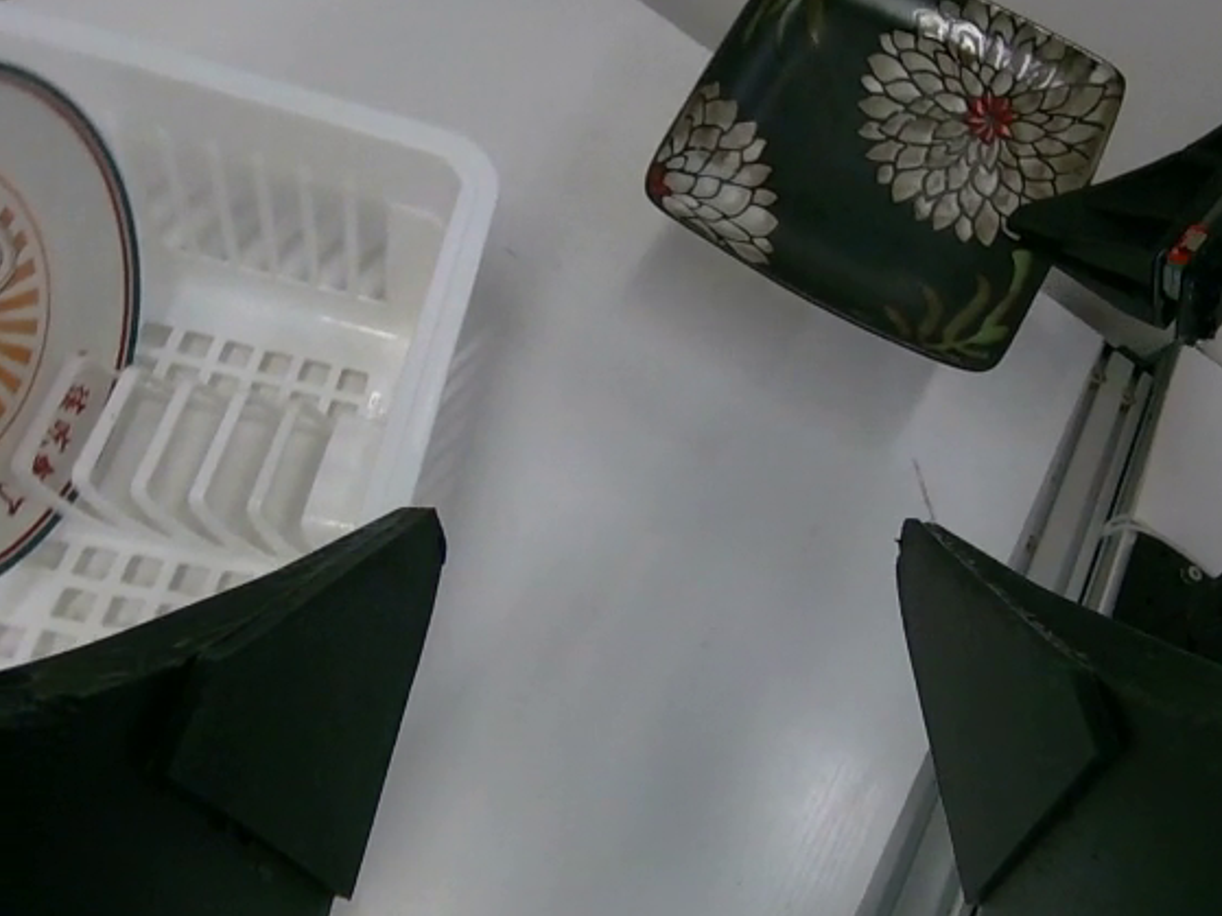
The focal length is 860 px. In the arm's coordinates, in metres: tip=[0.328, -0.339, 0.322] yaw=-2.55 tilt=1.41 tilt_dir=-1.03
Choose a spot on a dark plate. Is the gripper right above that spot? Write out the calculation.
Dark plate: at (875, 114)
Spot straight below the gripper: (494, 780)
Gap right in the picture: about 0.138 m
Gap up in the picture: about 0.302 m
Picture right, in the arm's axes = (cos(yaw), sin(yaw)) = (cos(-2.55), sin(-2.55)) = (-0.830, -0.558)
Picture up, in the arm's axes = (-sin(yaw), cos(yaw)) = (0.558, -0.830)
Move = gap right * picture right + gap up * picture up = 0.138 * (-0.830, -0.558) + 0.302 * (0.558, -0.830) = (0.054, -0.328) m
Target = tip + move = (0.328, -0.339) + (0.054, -0.328) = (0.382, -0.667) m
Length of the move = sqrt(0.054^2 + (-0.328)^2) = 0.332 m
Lined up (within 0.02 m)? 0.332 >= 0.02, so no
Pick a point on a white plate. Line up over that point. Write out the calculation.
White plate: at (68, 245)
Spot straight below the gripper: (494, 780)
Gap right in the picture: about -0.214 m
Gap up in the picture: about 0.194 m
Picture right, in the arm's axes = (cos(yaw), sin(yaw)) = (cos(-2.55), sin(-2.55)) = (-0.830, -0.558)
Picture up, in the arm's axes = (-sin(yaw), cos(yaw)) = (0.558, -0.830)
Move = gap right * picture right + gap up * picture up = -0.214 * (-0.830, -0.558) + 0.194 * (0.558, -0.830) = (0.286, -0.042) m
Target = tip + move = (0.328, -0.339) + (0.286, -0.042) = (0.614, -0.381) m
Length of the move = sqrt(0.286^2 + (-0.042)^2) = 0.289 m
Lined up already (within 0.02 m)? 0.289 >= 0.02, so no
